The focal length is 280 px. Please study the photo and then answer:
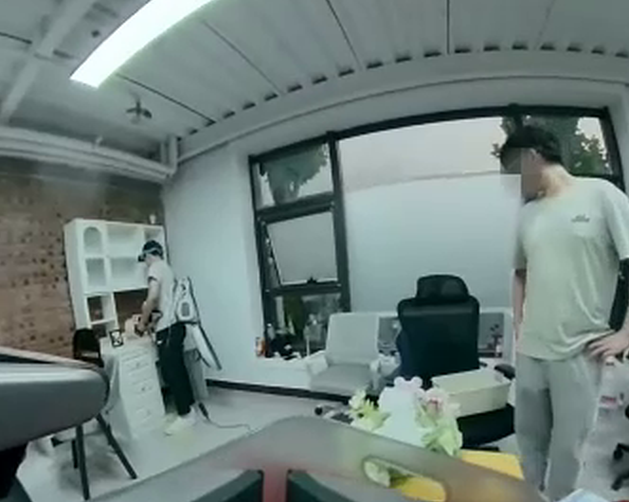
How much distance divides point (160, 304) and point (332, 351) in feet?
4.963

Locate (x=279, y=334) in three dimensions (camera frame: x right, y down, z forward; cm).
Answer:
(-37.2, 88.7, 297.1)

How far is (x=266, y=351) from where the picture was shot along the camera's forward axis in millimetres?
2797

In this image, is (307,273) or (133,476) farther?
(307,273)

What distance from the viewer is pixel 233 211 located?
2.893 meters

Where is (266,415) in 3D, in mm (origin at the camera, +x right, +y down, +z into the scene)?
(-404, 1410, 2164)

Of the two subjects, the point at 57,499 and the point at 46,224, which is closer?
the point at 57,499

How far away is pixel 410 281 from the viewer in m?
2.563

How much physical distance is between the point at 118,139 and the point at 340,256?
2598 millimetres

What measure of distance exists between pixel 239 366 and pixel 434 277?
2145mm

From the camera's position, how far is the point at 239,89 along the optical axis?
8.139ft

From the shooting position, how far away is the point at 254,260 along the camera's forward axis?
2972mm

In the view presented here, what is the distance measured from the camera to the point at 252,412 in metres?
2.238

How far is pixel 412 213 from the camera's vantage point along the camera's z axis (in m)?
2.608

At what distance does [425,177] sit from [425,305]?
4.661 ft

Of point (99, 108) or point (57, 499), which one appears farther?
point (99, 108)

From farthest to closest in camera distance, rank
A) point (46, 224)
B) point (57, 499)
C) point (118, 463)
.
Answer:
point (46, 224) → point (118, 463) → point (57, 499)

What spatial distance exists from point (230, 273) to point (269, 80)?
1.824 m

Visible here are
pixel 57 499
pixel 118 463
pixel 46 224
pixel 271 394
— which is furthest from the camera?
pixel 271 394

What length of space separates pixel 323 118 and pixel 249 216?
1.188 m

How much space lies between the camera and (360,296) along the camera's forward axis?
2716mm

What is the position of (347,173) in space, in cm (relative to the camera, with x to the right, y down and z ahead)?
(32.0, -75.0, 285.0)

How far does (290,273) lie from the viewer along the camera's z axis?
3060 mm
